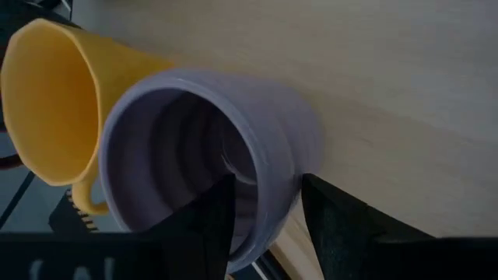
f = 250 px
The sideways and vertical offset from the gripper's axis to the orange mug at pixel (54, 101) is 5 inches to the left and 1 inch up.
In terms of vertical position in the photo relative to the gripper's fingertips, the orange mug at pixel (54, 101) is further up.
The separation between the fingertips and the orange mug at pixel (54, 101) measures 6 inches.
